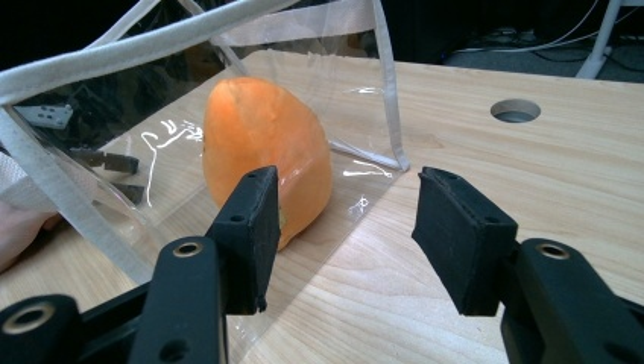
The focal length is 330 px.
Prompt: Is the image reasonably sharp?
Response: Yes, the main objects are fairly clear, though the dark background has little detail.

Prompt: Is the toy near (266,149) or the spot at (292,284) the nearer one?
Response: toy near (266,149)

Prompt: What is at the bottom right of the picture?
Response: It is one of the gripper's black jaws.

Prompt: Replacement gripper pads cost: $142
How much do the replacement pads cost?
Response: They cost $142.

Prompt: What's the distance from my viewpoint to the spot at (404,291) in cm? Digits only.
Response: 24.7

Prompt: How far does the spot at (470,146) lie from the point of view of this shot in cm? Digits only.
Response: 34.2

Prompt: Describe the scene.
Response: A rounded orange object sits in a clear plastic bag with pale edging on a light wood-grain table. Black gripper jaws reach in from the bottom, and part of a hand shows at the left edge. The background is dark, with some cables and a pale table leg at the upper right.

